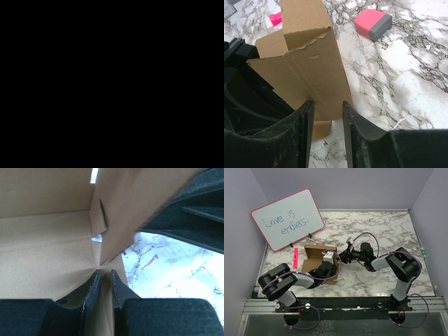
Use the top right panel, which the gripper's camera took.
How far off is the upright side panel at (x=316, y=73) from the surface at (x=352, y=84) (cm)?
~11.1 cm.
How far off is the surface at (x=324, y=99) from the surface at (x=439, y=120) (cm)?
~13.3 cm.
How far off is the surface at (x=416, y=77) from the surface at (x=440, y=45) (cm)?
~6.0 cm.
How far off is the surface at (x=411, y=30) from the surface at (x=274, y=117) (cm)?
~23.2 cm.
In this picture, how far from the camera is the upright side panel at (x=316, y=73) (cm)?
~11.9 cm.
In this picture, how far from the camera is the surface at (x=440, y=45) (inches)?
~8.3 in.
